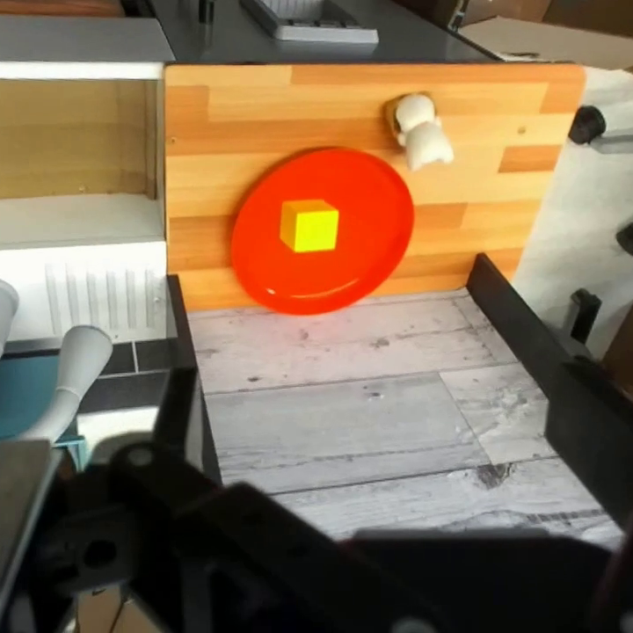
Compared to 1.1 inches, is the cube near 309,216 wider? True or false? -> True
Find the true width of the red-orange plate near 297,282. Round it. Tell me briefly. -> To fit around the red-orange plate near 297,282, the fingers should spread 8 inches.
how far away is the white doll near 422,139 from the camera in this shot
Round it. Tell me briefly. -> Looking through the camera, the white doll near 422,139 is about 24 inches away.
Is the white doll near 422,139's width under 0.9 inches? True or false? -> False
